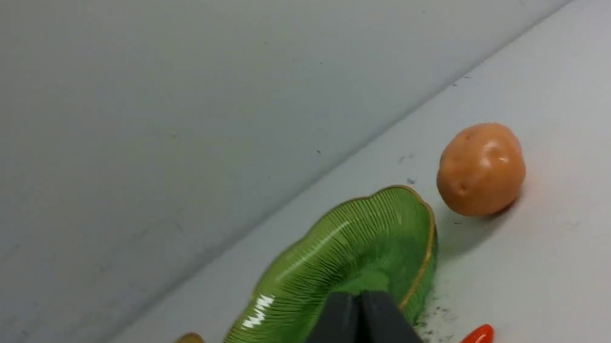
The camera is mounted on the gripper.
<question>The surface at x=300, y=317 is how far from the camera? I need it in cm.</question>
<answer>Looks like 54.9 centimetres.</answer>
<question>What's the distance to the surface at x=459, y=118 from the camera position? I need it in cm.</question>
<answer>It's about 65.4 centimetres away.</answer>
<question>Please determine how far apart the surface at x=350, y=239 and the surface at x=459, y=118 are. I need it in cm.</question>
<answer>About 21.2 centimetres apart.</answer>
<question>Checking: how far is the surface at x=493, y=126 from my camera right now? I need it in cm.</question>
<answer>The surface at x=493, y=126 sits about 44.9 centimetres away.</answer>
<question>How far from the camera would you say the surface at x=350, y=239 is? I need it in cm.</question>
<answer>Around 56.8 centimetres.</answer>
